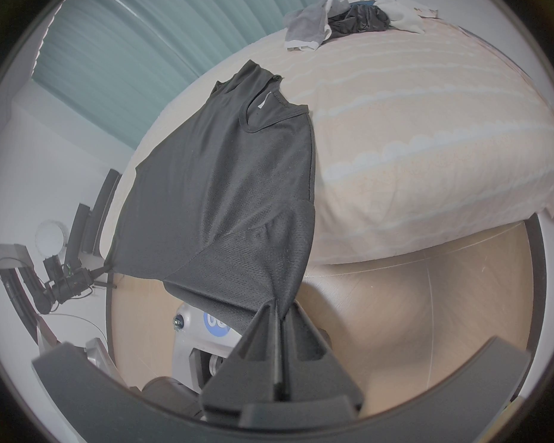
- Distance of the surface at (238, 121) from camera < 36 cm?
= Yes.
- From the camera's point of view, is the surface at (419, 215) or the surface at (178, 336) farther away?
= surface at (178, 336)
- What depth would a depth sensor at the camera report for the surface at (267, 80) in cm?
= 23.8
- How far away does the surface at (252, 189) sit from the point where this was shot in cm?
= 16.2
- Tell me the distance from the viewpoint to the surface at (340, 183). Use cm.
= 12.7
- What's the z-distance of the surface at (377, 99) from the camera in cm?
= 12.6
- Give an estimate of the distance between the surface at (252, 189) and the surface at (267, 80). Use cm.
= 25.4
